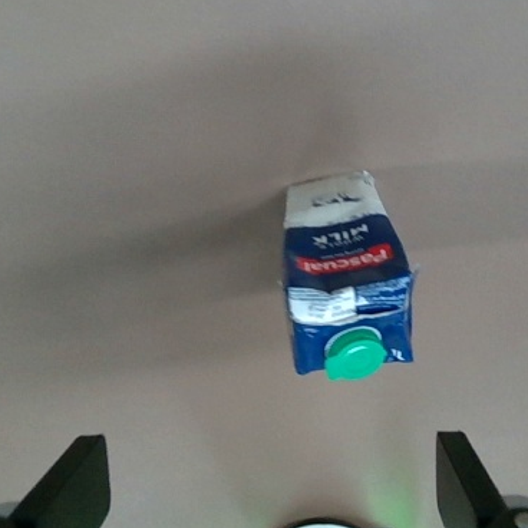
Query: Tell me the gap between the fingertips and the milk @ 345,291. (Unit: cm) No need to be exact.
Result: about 16 cm
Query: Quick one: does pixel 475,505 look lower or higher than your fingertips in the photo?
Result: lower
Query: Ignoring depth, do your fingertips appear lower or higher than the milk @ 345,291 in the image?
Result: lower
